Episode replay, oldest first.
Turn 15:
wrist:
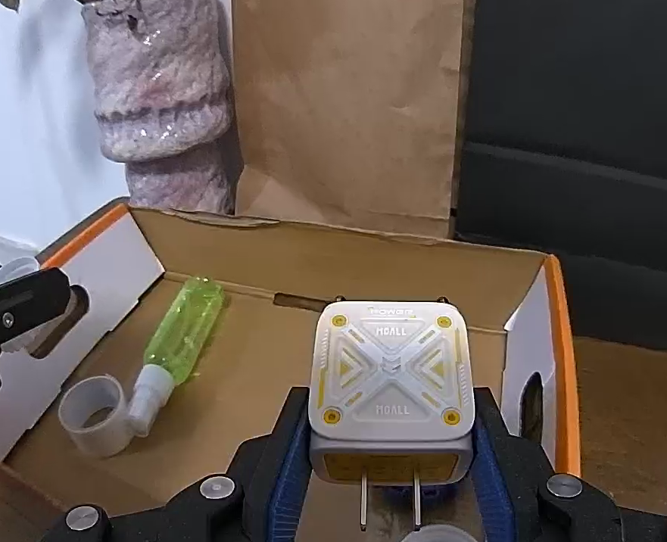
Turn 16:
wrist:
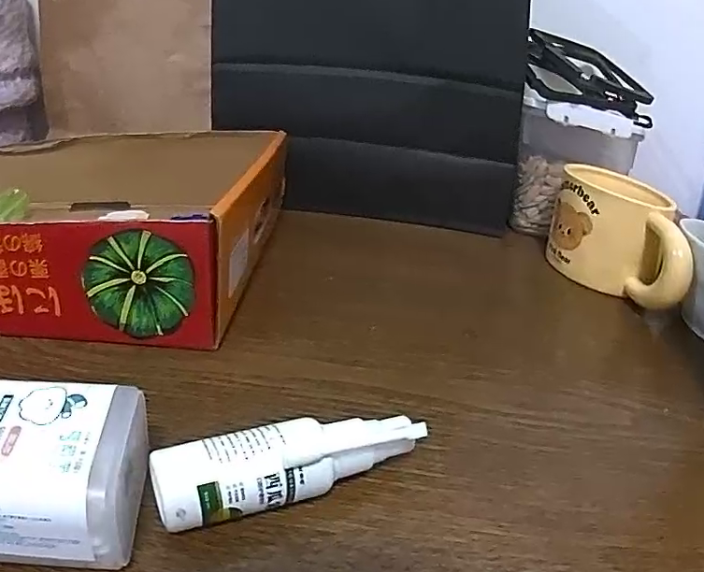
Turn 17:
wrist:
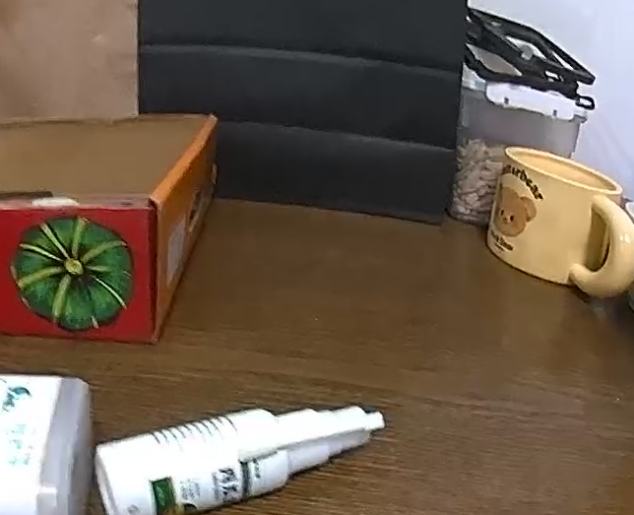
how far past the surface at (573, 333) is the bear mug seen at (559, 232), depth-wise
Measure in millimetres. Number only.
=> 56
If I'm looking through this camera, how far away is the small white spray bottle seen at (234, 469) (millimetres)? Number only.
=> 175
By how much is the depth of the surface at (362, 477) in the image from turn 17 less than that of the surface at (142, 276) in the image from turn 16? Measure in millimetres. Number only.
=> 45
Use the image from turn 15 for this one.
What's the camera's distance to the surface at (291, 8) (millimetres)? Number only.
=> 316
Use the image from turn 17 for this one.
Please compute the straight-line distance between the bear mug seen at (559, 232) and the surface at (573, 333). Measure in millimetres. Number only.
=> 84
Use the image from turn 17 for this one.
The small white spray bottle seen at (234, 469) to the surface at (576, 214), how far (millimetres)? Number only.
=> 316
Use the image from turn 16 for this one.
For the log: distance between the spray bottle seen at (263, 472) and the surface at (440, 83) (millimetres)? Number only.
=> 354
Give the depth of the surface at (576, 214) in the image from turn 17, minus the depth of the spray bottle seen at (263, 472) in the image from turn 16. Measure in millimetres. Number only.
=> 221
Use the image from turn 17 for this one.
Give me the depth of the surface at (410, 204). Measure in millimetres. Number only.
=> 480
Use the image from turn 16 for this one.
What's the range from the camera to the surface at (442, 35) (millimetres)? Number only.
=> 416
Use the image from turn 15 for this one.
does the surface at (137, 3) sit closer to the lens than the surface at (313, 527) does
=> no
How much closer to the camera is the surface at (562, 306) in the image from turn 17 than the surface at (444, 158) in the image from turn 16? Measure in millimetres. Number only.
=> 76
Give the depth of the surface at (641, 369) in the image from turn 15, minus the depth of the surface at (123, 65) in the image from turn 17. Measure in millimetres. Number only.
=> -226
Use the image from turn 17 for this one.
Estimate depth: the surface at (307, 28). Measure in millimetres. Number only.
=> 440
